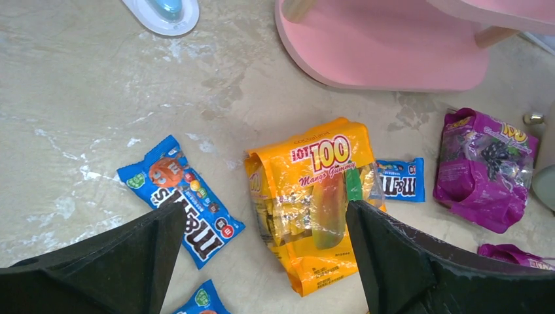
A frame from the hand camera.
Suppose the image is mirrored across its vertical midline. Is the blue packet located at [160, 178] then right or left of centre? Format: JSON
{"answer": "right"}

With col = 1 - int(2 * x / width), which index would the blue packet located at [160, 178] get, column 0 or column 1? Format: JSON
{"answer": "column 1"}

